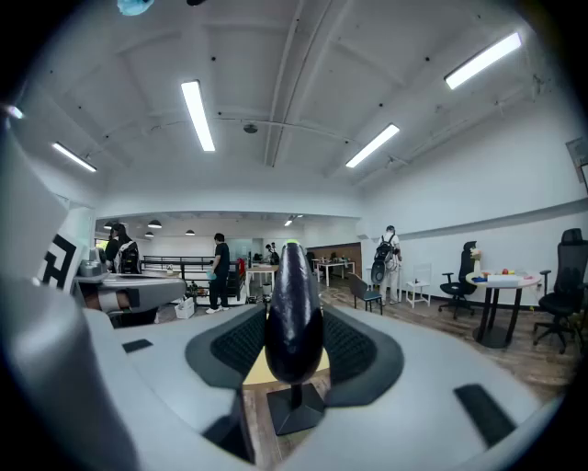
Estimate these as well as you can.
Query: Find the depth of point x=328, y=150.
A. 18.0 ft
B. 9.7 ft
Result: B.
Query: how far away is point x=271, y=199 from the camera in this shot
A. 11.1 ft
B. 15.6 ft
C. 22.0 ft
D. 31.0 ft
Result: A.
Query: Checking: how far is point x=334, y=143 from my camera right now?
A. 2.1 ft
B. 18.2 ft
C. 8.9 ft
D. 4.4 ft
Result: C.
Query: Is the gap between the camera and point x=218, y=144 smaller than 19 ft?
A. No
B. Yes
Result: B.
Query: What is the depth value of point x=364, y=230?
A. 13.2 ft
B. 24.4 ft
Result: A.
